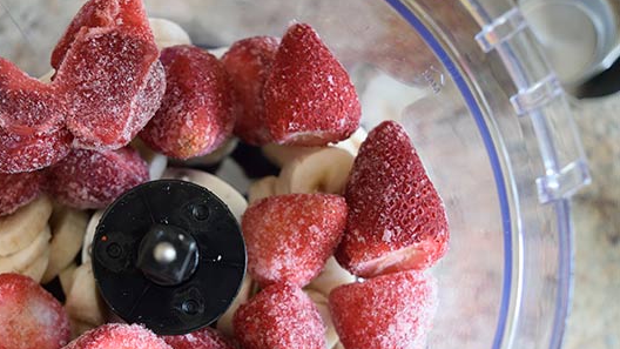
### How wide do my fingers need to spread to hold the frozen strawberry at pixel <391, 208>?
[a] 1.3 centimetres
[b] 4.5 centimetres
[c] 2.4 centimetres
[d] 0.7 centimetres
[c]

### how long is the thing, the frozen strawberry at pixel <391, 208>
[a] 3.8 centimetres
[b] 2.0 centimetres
[a]

